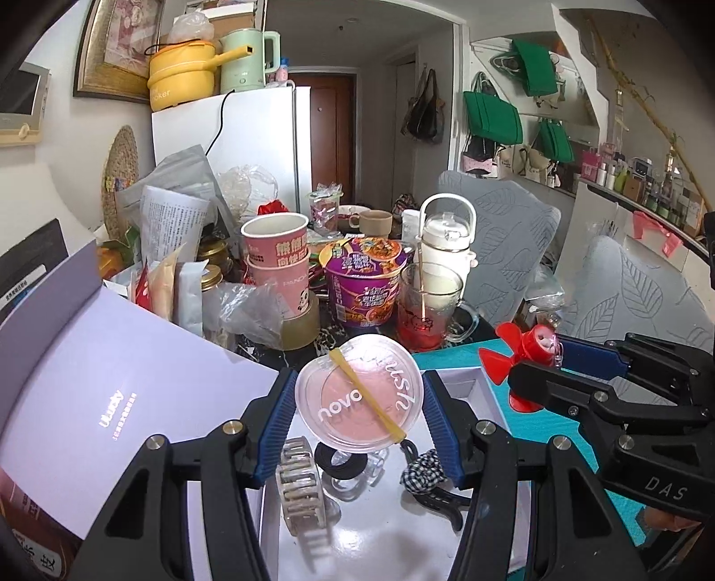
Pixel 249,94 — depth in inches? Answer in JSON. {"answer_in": 23.3}
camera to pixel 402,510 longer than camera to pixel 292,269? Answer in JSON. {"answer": false}
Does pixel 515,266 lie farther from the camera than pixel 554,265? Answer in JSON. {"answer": false}
